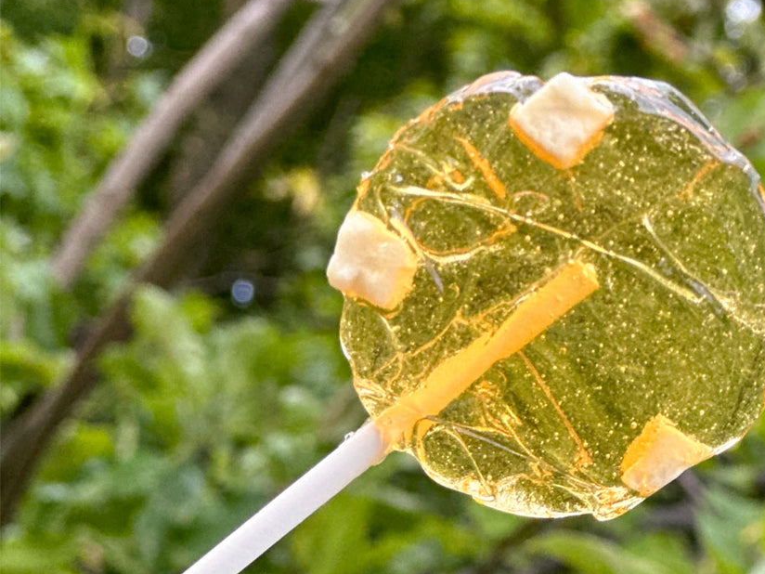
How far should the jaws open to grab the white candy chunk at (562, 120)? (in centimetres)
1.0 centimetres, roughly.
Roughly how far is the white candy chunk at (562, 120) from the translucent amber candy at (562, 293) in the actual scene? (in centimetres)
They're about 1.8 centimetres apart.
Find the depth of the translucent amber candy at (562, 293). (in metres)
Depth: 0.175 metres.
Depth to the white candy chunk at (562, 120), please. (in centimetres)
The depth is 17.3 centimetres.
